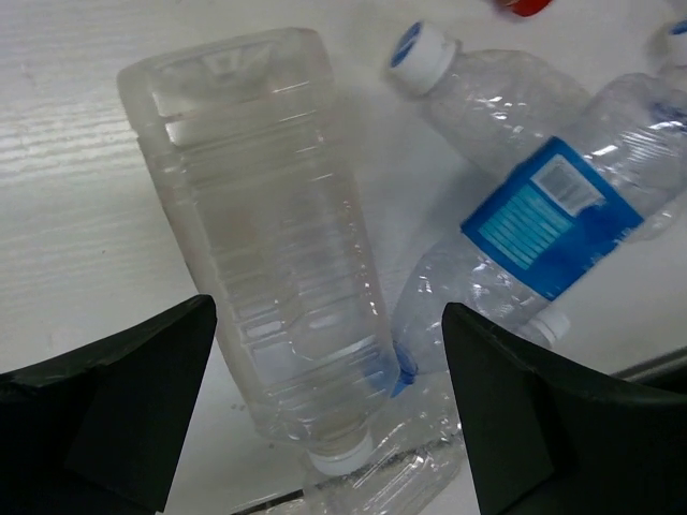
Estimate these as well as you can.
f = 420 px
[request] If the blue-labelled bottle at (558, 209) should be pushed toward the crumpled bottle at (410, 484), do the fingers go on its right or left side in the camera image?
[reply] Right
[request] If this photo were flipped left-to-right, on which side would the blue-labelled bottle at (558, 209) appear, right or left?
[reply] Left
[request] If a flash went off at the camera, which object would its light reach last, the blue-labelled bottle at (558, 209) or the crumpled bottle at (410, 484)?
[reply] The crumpled bottle
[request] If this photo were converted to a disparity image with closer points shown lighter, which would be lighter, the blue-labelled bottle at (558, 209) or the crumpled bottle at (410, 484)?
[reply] The blue-labelled bottle
